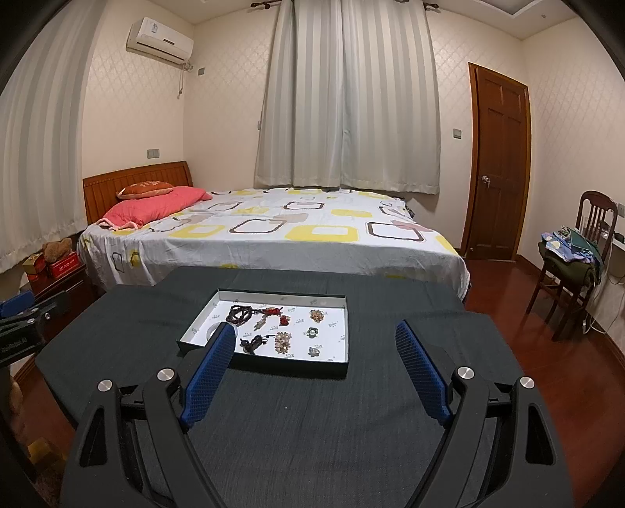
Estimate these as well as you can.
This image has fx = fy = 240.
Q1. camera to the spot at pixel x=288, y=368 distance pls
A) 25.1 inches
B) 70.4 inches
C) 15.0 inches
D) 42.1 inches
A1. C

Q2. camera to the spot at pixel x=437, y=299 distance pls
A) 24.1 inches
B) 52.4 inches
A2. A

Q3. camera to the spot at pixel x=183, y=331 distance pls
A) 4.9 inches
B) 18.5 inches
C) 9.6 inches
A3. B

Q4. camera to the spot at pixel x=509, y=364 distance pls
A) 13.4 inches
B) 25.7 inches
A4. A

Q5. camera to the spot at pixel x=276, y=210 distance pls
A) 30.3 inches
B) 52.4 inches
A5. B

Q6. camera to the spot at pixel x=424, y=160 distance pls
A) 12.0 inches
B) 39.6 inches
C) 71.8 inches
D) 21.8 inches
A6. C

